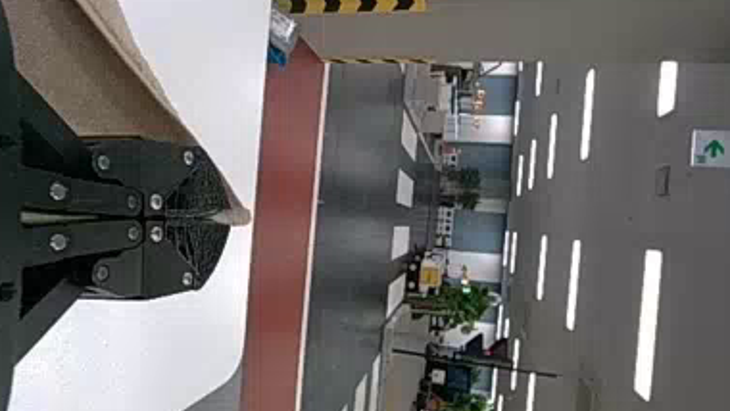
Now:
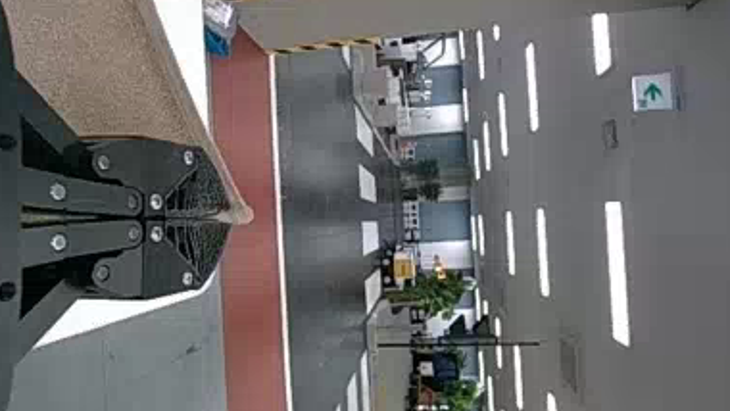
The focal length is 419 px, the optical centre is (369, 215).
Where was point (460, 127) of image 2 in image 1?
[507, 140]
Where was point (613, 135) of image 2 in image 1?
[665, 182]
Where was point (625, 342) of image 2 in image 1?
[645, 396]
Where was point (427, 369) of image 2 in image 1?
[439, 377]
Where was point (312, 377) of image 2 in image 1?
[323, 376]
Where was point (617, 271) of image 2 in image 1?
[648, 322]
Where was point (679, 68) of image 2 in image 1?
out of view
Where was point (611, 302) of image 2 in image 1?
[637, 352]
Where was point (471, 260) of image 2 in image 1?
[500, 275]
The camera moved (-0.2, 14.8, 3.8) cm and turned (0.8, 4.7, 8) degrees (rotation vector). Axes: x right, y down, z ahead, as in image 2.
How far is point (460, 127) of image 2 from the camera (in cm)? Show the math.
In image 1: (507, 140)
Lens distortion: small
Corrected for the turn = (507, 140) rotated by (-0.8, -4.7, -8) degrees = (459, 132)
Shift in y = 132 - 127 = 5 px, too small to triangulate
Depth by eye ~ 1300.3 cm
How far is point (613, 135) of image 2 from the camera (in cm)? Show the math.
In image 1: (665, 182)
Lens distortion: small
Corrected for the turn = (665, 182) rotated by (-0.8, -4.7, -8) degrees = (609, 153)
Shift in y = 153 - 135 = 18 px
Pixels from centre = 153 - 215 = -62 px
Depth = (focal length * move down - pixels from centre * move ahead) / shift = (419 * 14.8 - (-62) * 3.8) / 18 = (6201.2 - (-235.6)) / 18 = 6436.8 / 18 = 357.6 cm
